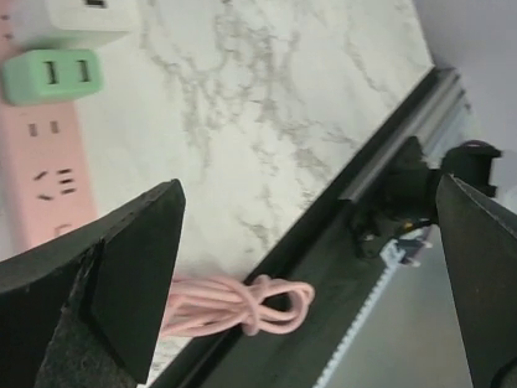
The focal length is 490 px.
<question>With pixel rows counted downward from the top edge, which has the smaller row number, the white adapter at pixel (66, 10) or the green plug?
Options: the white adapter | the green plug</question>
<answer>the white adapter</answer>
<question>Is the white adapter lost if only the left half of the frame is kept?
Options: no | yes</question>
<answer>no</answer>
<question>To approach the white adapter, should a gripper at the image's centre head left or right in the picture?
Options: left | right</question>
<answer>left</answer>
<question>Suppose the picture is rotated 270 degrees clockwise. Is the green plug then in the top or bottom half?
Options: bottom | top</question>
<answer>bottom</answer>
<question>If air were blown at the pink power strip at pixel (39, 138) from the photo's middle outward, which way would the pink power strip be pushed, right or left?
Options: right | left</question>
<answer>left</answer>
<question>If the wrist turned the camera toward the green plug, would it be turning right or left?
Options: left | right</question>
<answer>left</answer>
